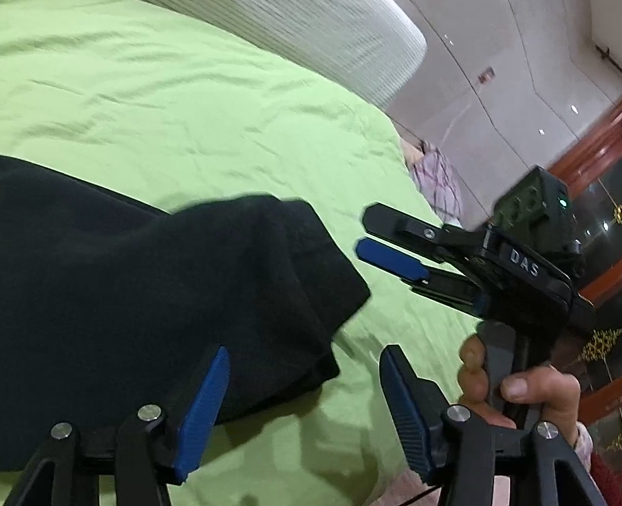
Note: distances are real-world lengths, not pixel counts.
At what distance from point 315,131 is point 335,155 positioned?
0.057 meters

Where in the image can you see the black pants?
(113,302)

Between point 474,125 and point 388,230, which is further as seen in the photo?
point 474,125

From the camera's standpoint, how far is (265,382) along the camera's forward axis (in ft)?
0.582

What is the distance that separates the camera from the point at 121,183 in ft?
0.785

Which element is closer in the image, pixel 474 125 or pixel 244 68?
pixel 244 68

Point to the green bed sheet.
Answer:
(128,88)

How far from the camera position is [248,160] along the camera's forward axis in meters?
0.371

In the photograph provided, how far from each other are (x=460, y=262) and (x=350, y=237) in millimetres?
258

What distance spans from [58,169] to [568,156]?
2.115 metres

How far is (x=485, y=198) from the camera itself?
1.802m

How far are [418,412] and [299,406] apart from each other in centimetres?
15.6

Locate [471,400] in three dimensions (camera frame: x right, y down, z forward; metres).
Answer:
(0.104, 0.094, 0.174)

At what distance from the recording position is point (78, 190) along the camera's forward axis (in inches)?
6.24

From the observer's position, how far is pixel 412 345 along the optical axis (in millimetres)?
336

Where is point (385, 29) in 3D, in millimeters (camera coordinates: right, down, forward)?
(202, -597, 697)

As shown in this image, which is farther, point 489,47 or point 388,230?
point 489,47

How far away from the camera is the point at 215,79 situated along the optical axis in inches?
16.68

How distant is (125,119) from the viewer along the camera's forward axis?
280mm
